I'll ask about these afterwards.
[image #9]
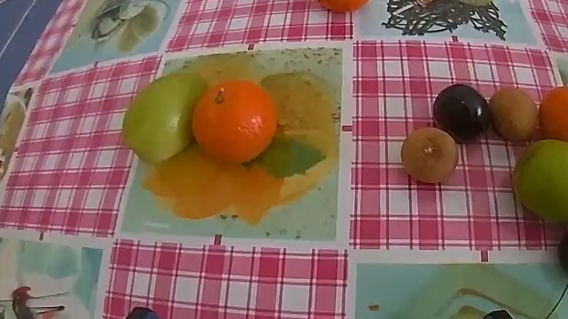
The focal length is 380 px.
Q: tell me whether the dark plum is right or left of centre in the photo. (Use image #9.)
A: right
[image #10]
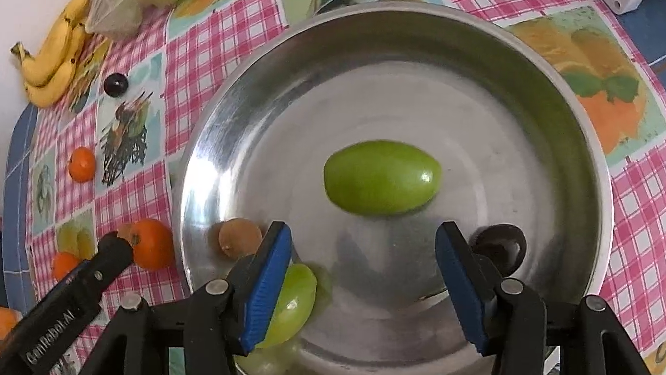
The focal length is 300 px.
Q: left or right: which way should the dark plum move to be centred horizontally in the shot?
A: left
